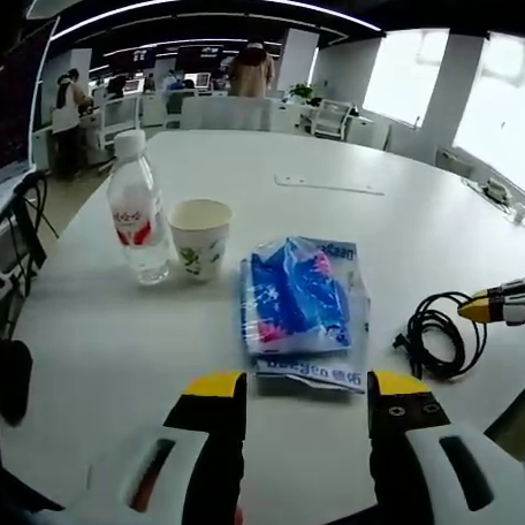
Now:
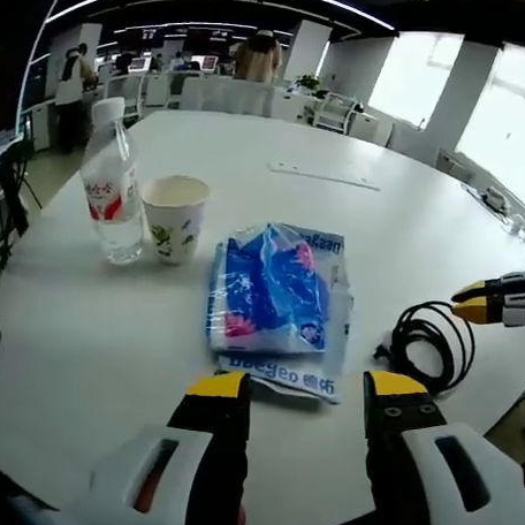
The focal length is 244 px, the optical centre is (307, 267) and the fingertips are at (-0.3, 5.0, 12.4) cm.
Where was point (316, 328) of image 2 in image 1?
[339, 329]
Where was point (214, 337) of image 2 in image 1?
[250, 344]
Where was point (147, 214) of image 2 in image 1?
[175, 237]
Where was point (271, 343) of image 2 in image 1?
[302, 345]
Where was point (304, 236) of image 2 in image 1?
[320, 246]
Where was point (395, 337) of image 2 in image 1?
[411, 327]
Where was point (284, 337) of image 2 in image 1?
[314, 338]
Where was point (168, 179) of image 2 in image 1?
[190, 202]
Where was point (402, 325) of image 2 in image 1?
[418, 315]
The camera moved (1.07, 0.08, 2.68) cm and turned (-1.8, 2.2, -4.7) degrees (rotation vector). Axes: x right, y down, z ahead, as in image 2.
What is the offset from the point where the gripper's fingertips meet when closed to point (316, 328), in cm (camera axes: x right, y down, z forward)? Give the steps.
Match in image 1: (339, 329)
Lens distortion: small
Without the rotation = (339, 329) rotated by (1.8, -2.2, 4.7) degrees = (325, 323)
Disparity in x = 325 − 316 = 9 px, too small to triangulate
Depth by eye ≈ 22.1 cm
Right of the camera ≈ 0.8 cm
Down from the camera ≈ 5.7 cm
From the fingertips = (right, down, depth) − fingertips = (0.8, 5.7, 22.1) − (-0.3, 5.0, 12.4) = (1.1, 0.7, 9.7) cm
Would the fingertips close on that exact spot? no
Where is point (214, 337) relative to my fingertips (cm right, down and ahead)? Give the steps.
Match in image 1: (250, 344)
Lens distortion: too large to triangulate
Depth by eye ≈ 18.0 cm
Right of the camera ≈ -7.5 cm
Down from the camera ≈ 5.7 cm
From the fingertips = (right, down, depth) − fingertips = (-7.5, 5.7, 18.0) − (-0.3, 5.0, 12.4) = (-7.2, 0.7, 5.6) cm
Would the fingertips close on that exact spot? no
